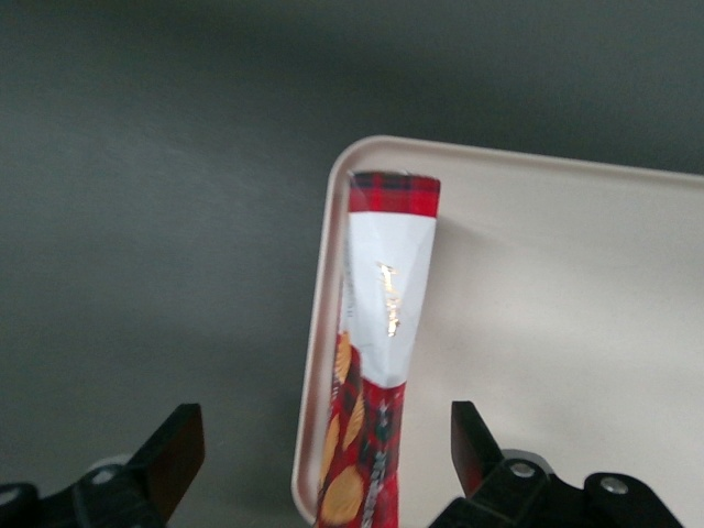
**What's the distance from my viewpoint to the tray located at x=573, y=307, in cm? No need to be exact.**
29

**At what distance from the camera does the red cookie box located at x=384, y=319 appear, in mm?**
179

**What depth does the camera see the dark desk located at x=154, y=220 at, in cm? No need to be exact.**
29

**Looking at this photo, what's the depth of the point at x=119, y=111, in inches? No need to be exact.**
11

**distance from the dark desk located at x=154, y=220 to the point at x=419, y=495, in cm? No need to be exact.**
26

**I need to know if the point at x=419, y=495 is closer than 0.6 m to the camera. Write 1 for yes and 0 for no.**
1

